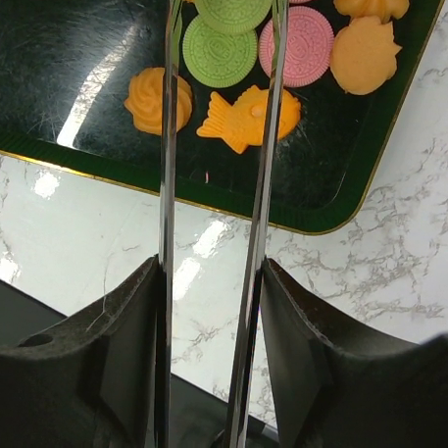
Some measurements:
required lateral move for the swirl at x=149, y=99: left
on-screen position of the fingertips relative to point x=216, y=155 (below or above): below
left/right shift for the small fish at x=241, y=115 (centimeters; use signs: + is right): 1.9
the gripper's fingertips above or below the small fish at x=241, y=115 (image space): below
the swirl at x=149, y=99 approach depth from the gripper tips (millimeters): 121
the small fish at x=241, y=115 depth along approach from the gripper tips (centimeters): 11.4
